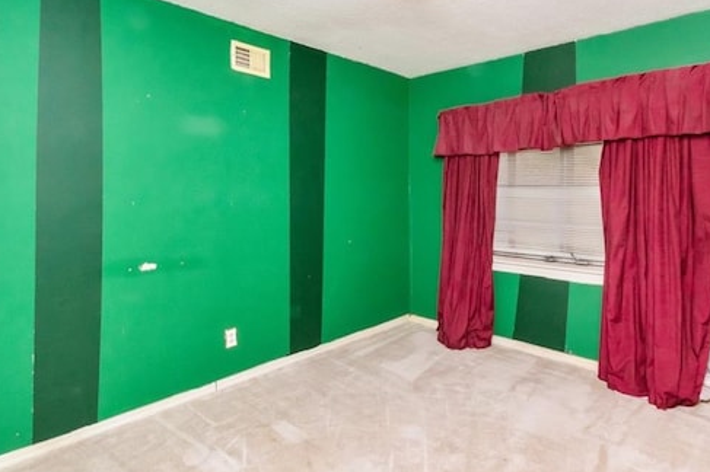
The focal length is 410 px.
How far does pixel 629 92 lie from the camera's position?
2.45 metres

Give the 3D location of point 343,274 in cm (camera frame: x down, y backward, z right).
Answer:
(31, -344, -9)

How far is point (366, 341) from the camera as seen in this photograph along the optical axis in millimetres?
3520

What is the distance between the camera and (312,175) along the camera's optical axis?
3.16 metres

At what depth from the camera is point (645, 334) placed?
2.51 m

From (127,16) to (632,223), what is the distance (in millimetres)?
3213

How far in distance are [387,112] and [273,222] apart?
1.52 metres

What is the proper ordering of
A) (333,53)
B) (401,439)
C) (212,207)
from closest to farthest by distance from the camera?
(401,439) < (212,207) < (333,53)

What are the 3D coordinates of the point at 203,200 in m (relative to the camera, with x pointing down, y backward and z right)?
(-0.23, -2.60, -0.93)

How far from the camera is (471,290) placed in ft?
11.0

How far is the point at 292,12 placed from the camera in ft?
8.03

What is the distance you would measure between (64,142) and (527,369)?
3.10 meters

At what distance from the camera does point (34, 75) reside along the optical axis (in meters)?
2.01

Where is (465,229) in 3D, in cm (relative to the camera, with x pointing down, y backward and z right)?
(-6, -335, 92)

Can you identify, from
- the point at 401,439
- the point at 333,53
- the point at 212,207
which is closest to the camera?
the point at 401,439

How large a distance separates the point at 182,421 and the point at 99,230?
1118 mm

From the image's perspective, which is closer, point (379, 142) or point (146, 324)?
point (146, 324)

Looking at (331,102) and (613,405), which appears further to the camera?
(331,102)

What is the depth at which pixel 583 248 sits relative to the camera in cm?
289

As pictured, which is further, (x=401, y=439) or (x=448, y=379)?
(x=448, y=379)

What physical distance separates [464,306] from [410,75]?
2142 mm

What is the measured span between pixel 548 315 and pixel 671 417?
37.7 inches

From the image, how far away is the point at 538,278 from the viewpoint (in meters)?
3.12
